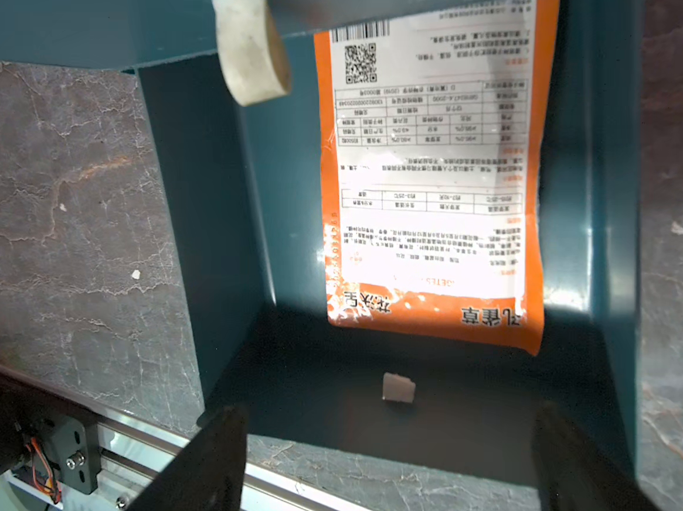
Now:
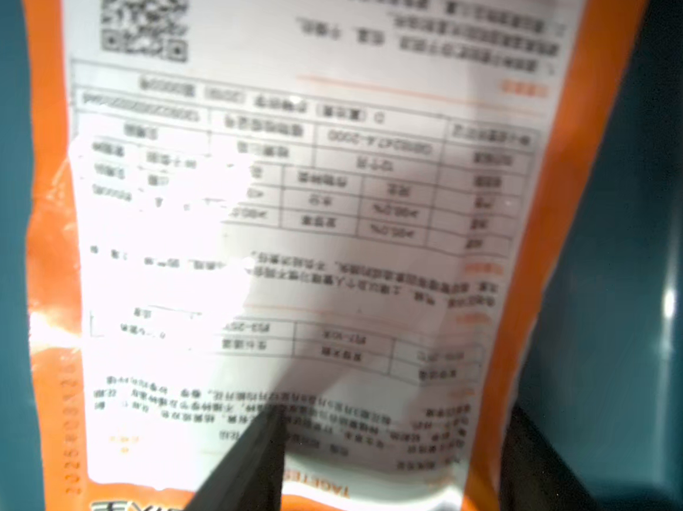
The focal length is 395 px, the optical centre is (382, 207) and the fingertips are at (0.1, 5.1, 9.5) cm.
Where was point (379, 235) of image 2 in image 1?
[459, 141]
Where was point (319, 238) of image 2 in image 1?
[434, 147]
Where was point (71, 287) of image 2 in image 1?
[335, 184]
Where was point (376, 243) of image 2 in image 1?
[459, 145]
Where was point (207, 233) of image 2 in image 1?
[387, 152]
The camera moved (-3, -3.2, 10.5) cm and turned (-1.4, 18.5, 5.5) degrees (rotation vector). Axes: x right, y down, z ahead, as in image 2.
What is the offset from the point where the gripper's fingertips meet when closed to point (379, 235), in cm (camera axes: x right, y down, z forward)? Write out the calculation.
Match in image 1: (459, 141)
Lens distortion: small, but non-square pixels can throw off triangulation
Estimated depth ≈ 7.8 cm
Right of the camera = (x − centre x) × depth ÷ focal length = (379 − 382) × 7.8 ÷ 395 = -0.1 cm
Down from the camera = (y − centre y) × depth ÷ focal length = (235 − 207) × 7.8 ÷ 395 = 0.6 cm
From the fingertips = (right, down, depth) − fingertips = (-0.1, 0.6, 7.8) − (0.1, 5.1, 9.5) = (-0.2, -4.5, -1.7) cm
Between the fingers? no
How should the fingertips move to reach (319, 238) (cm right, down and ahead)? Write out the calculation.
Match in image 1: (434, 147)
Lens distortion: small, but non-square pixels can throw off triangulation
Estimated depth ≈ 7.8 cm
Right of the camera = (x − centre x) × depth ÷ focal length = (319 − 382) × 7.8 ÷ 395 = -1.2 cm
Down from the camera = (y − centre y) × depth ÷ focal length = (238 − 207) × 7.8 ÷ 395 = 0.6 cm
From the fingertips = (right, down, depth) − fingertips = (-1.2, 0.6, 7.8) − (0.1, 5.1, 9.5) = (-1.3, -4.5, -1.7) cm
Between the fingers? no
